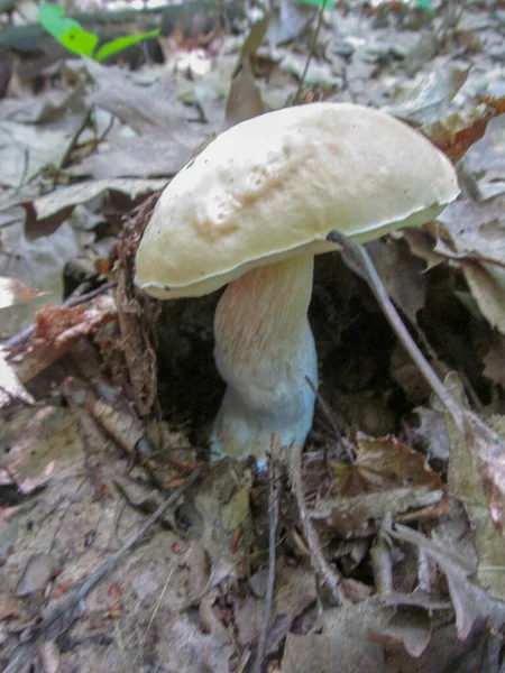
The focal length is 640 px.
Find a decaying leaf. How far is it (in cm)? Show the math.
Location: (379, 489)
Edges: (310, 509), (434, 473)
Apparent span = sqrt((434 - 310)**2 + (509 - 473)**2) = 129 px
Physical span ~ 4.0 cm
Distance = focal length * physical span / apparent span = 640 * 4.0 / 129 = 19.8 cm
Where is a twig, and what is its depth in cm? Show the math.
Location: (396, 323)
Edges: (338, 231), (464, 426)
Apparent span = sqrt((464 - 338)**2 + (426 - 231)**2) = 232 px
Physical span ~ 5.9 cm
Distance = focal length * physical span / apparent span = 640 * 5.9 / 232 = 16.3 cm
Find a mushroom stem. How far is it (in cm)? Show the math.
Location: (265, 359)
Edges: (258, 460), (276, 263)
Apparent span = sqrt((276 - 258)**2 + (460 - 263)**2) = 198 px
Physical span ~ 7.0 cm
Distance = focal length * physical span / apparent span = 640 * 7.0 / 198 = 22.6 cm
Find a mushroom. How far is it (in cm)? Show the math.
Location: (279, 241)
Edges: (212, 446), (350, 103)
Apparent span = sqrt((350 - 212)**2 + (446 - 103)**2) = 370 px
Physical span ~ 9.9 cm
Distance = focal length * physical span / apparent span = 640 * 9.9 / 370 = 17.1 cm
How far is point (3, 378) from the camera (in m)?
0.21
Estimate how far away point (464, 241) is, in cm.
23.2
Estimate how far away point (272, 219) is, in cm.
16.0
